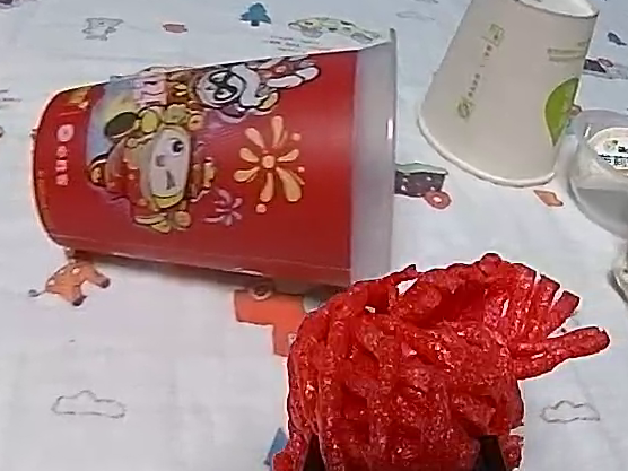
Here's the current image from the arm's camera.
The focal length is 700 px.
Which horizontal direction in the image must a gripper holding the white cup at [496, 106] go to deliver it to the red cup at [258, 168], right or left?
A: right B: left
B
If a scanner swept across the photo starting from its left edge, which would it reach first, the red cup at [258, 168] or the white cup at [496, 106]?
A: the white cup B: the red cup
B
